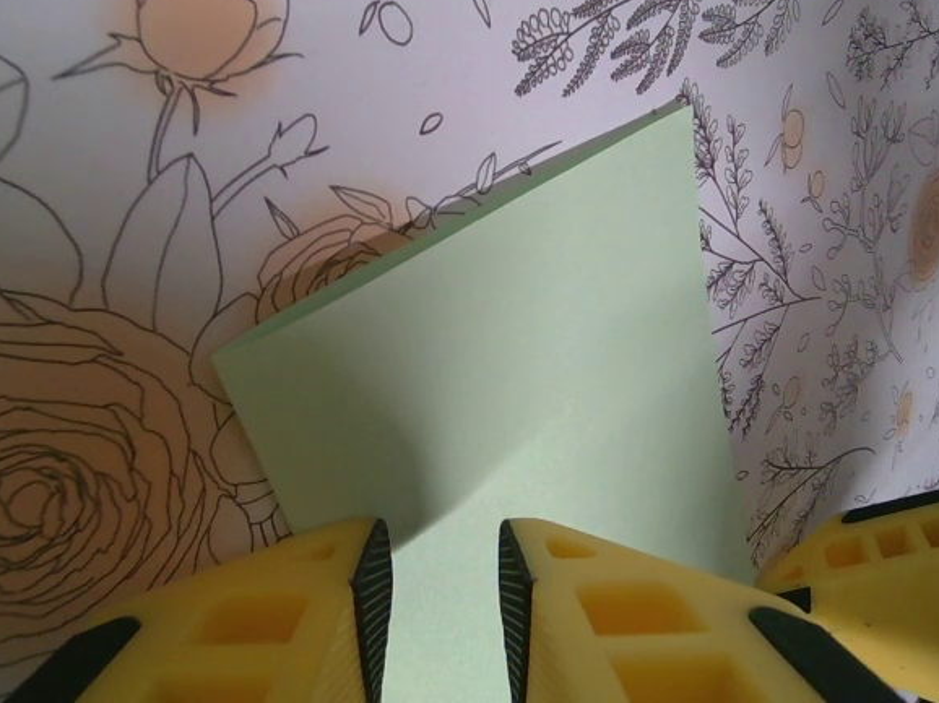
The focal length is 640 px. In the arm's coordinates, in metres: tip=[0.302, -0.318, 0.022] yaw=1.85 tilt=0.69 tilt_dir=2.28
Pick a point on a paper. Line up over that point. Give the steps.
Paper: at (481, 379)
Where the gripper would land: (418, 528)
Offset right in the image ~ 0.012 m
Offset up in the image ~ 0.023 m
Image right, in the arm's axes = (cos(yaw), sin(yaw)) = (cos(1.85), sin(1.85)) = (-0.276, 0.961)
Image up, in the arm's axes = (-sin(yaw), cos(yaw)) = (-0.961, -0.276)
Move = offset right * image right + offset up * image up = 0.012 * (-0.276, 0.961) + 0.023 * (-0.961, -0.276) = (-0.025, 0.005) m
New position = tip + move = (0.302, -0.318) + (-0.025, 0.005) = (0.277, -0.313) m
Length of the move = sqrt((-0.025)**2 + 0.005**2) = 0.025 m
Already lined up (within 0.02 m)? 0.025 >= 0.02, so no
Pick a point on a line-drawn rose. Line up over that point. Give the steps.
Line-drawn rose: at (65, 447)
Where the gripper would land: (418, 528)
Offset right in the image ~ -0.046 m
Offset up in the image ~ 0.026 m
Image right, in the arm's axes = (cos(yaw), sin(yaw)) = (cos(1.85), sin(1.85)) = (-0.276, 0.961)
Image up, in the arm's axes = (-sin(yaw), cos(yaw)) = (-0.961, -0.276)
Move = offset right * image right + offset up * image up = -0.046 * (-0.276, 0.961) + 0.026 * (-0.961, -0.276) = (-0.012, -0.051) m
New position = tip + move = (0.302, -0.318) + (-0.012, -0.051) = (0.290, -0.369) m
Length of the move = sqrt((-0.012)**2 + (-0.051)**2) = 0.052 m
Already lined up (within 0.02 m)? 0.052 >= 0.02, so no
